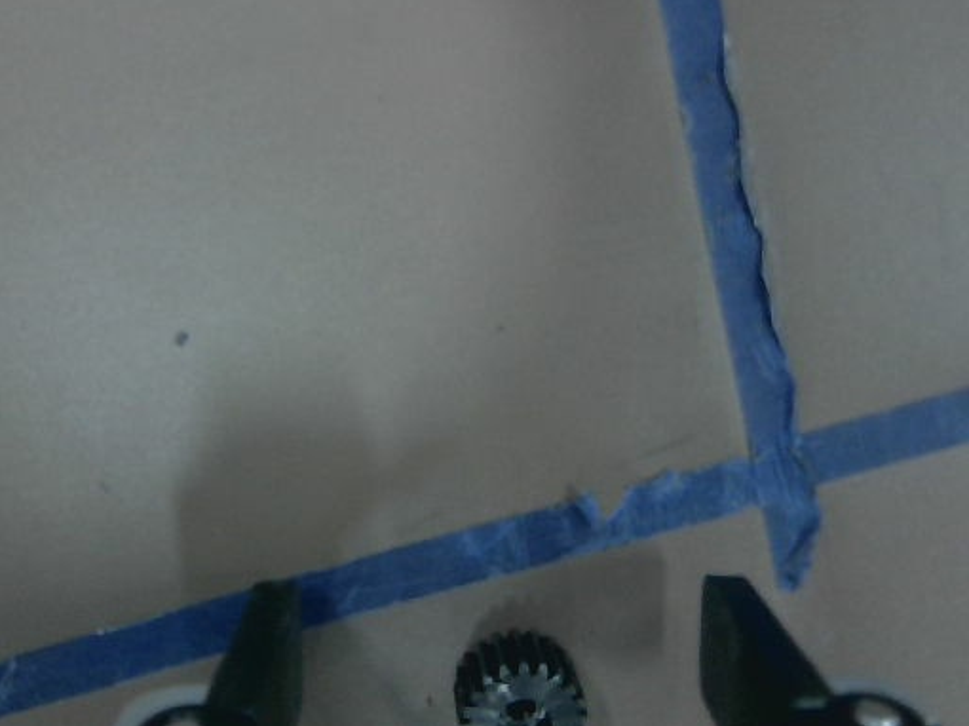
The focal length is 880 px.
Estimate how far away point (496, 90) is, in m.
0.14
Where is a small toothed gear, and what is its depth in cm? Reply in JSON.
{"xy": [519, 694], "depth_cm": 14.8}
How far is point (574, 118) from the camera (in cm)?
14.3
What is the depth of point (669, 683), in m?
0.16
